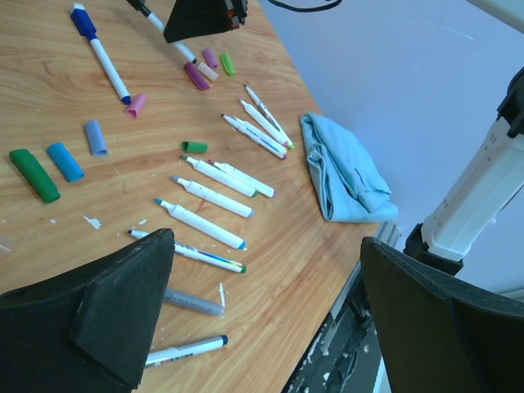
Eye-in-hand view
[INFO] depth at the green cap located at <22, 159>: 22 cm
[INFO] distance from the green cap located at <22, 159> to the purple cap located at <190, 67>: 26 cm
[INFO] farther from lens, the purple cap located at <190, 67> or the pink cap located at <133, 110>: the purple cap
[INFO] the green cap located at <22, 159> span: 4 cm
